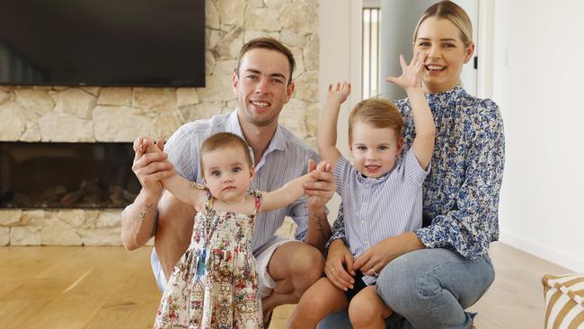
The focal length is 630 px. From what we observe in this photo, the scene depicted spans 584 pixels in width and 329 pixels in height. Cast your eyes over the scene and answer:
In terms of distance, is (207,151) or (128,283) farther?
(128,283)

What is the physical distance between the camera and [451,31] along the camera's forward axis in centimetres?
172

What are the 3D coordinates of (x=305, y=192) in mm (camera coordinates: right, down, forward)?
(38, 76, 1711)

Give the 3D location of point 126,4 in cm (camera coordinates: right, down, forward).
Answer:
(-111, -108, 426)

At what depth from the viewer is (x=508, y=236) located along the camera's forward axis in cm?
439

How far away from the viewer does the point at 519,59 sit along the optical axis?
422 centimetres

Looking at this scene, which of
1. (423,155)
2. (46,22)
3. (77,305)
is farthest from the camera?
(46,22)

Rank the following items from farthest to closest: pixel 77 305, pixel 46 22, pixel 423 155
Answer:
pixel 46 22
pixel 77 305
pixel 423 155

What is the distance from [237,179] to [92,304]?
4.37 ft

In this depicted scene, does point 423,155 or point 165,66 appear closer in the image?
point 423,155

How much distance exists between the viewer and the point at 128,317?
2.45 metres

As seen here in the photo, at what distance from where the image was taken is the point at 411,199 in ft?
5.42

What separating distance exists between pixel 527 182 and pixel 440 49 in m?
2.67

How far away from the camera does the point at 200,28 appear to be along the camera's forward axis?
4.28 metres

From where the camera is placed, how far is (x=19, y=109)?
4.27m

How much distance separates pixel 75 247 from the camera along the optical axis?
4238 millimetres

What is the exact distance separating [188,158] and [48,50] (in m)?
2.77

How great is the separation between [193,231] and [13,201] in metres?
3.17

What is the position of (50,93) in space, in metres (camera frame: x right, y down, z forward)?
(-1.63, -0.48, 4.29)

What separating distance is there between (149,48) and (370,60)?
304 cm

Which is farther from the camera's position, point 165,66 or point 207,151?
point 165,66

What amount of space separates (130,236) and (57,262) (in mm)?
2087

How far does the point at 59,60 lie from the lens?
4.25 metres
